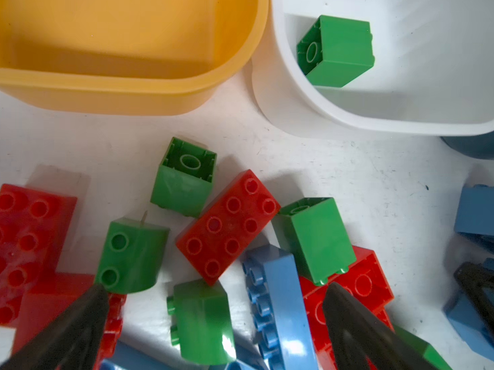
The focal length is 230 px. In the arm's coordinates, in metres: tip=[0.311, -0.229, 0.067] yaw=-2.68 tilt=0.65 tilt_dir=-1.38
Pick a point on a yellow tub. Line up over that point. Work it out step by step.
Yellow tub: at (118, 41)
Spot straight below the gripper: (198, 268)
Offset right in the image ~ -0.056 m
Offset up in the image ~ 0.139 m
Image right, in the arm's axes = (cos(yaw), sin(yaw)) = (cos(-2.68), sin(-2.68)) = (-0.895, -0.445)
Image up, in the arm's axes = (-sin(yaw), cos(yaw)) = (0.445, -0.895)
Move = offset right * image right + offset up * image up = -0.056 * (-0.895, -0.445) + 0.139 * (0.445, -0.895) = (0.112, -0.099) m
Target = tip + move = (0.311, -0.229) + (0.112, -0.099) = (0.423, -0.328) m
Length of the move = sqrt(0.112**2 + (-0.099)**2) = 0.149 m
Lined up already (within 0.02 m)? 0.149 >= 0.02, so no
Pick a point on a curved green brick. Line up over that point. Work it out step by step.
Curved green brick: at (135, 240)
Spot straight below the gripper: (198, 268)
Offset right in the image ~ -0.034 m
Offset up in the image ~ 0.018 m
Image right, in the arm's axes = (cos(yaw), sin(yaw)) = (cos(-2.68), sin(-2.68)) = (-0.895, -0.445)
Image up, in the arm's axes = (-sin(yaw), cos(yaw)) = (0.445, -0.895)
Move = offset right * image right + offset up * image up = -0.034 * (-0.895, -0.445) + 0.018 * (0.445, -0.895) = (0.038, -0.001) m
Target = tip + move = (0.311, -0.229) + (0.038, -0.001) = (0.349, -0.230) m
Length of the move = sqrt(0.038**2 + (-0.001)**2) = 0.038 m
Lined up already (within 0.02 m)? 0.038 >= 0.02, so no
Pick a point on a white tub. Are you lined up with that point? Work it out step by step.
White tub: at (441, 84)
Spot straight below the gripper: (198, 268)
Offset right in the image ~ 0.183 m
Offset up in the image ~ 0.119 m
Image right, in the arm's axes = (cos(yaw), sin(yaw)) = (cos(-2.68), sin(-2.68)) = (-0.895, -0.445)
Image up, in the arm's axes = (-sin(yaw), cos(yaw)) = (0.445, -0.895)
Move = offset right * image right + offset up * image up = 0.183 * (-0.895, -0.445) + 0.119 * (0.445, -0.895) = (-0.111, -0.188) m
Target = tip + move = (0.311, -0.229) + (-0.111, -0.188) = (0.200, -0.417) m
Length of the move = sqrt((-0.111)**2 + (-0.188)**2) = 0.218 m
Lined up (within 0.02 m)? 0.218 >= 0.02, so no
